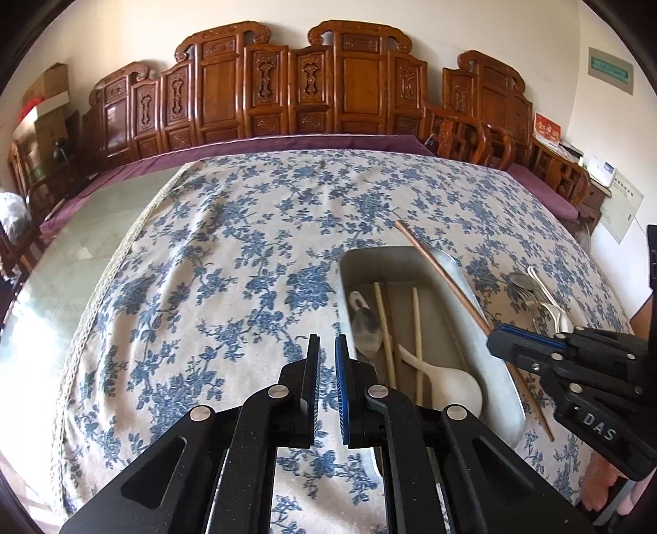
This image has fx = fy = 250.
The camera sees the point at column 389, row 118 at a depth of 1056 mm.
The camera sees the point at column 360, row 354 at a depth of 223 mm.
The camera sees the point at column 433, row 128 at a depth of 983 mm.
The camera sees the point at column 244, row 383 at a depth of 200 mm.
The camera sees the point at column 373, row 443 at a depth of 66 mm.
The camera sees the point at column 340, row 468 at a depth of 154 mm.
